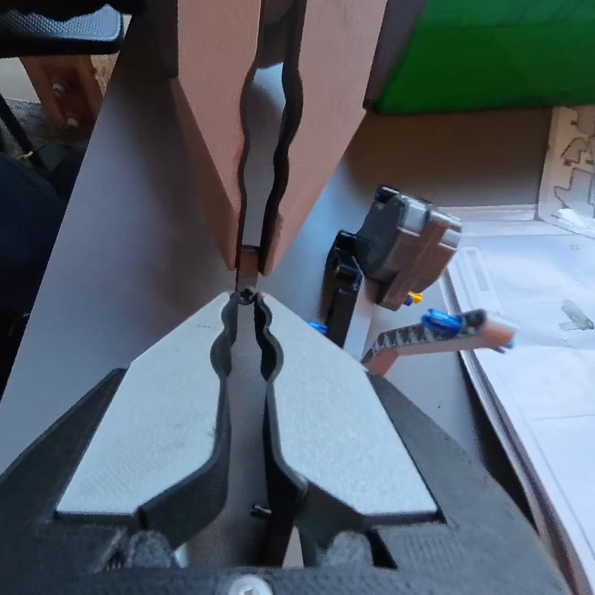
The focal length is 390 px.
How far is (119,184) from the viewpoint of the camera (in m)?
0.19

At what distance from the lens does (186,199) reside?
0.20 meters

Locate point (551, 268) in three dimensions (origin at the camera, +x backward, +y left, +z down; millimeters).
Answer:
(-216, -124, -13)

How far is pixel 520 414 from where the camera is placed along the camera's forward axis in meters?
0.17

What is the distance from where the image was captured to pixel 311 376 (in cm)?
9.4

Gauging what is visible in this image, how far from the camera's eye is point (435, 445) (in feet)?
0.26

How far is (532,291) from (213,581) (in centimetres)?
20.5

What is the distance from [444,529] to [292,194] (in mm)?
108

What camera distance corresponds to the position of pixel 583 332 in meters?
0.20

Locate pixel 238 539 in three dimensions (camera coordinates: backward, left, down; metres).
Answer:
(-0.139, 0.023, 0.093)

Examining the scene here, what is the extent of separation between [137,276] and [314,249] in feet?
0.28

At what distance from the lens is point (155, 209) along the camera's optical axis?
0.19m

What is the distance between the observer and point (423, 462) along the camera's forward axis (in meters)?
0.07

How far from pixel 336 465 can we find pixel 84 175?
190mm

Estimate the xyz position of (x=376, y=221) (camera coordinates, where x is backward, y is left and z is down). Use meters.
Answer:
(-0.171, -0.031, -0.031)

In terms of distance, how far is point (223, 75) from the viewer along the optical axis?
0.12 meters
